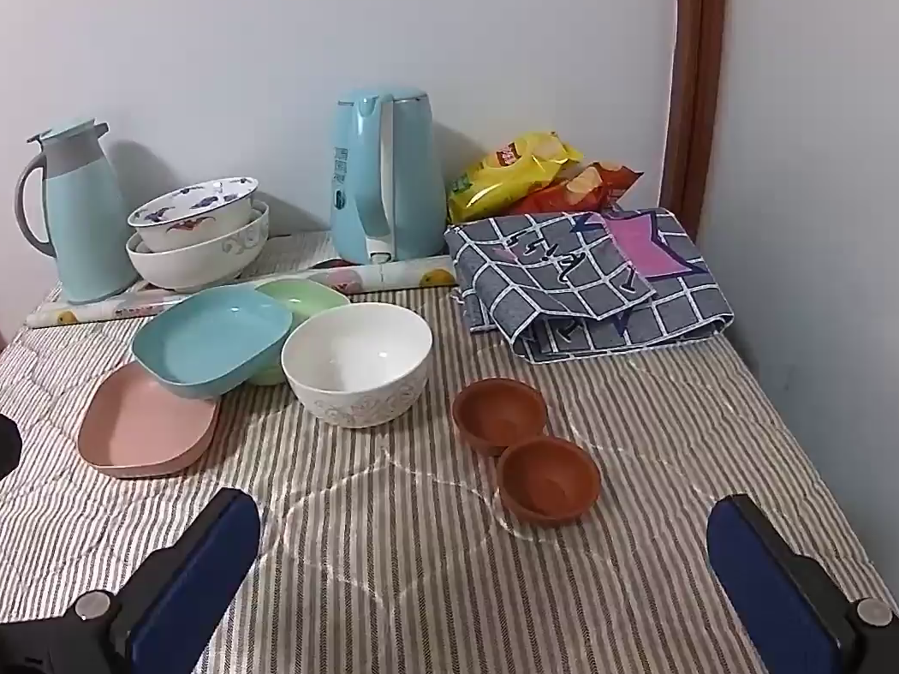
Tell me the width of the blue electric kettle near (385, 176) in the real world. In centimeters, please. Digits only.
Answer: 12.7
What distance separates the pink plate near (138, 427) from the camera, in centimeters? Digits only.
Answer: 40.6
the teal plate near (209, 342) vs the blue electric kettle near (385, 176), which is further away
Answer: blue electric kettle
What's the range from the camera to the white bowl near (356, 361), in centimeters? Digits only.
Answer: 46.1
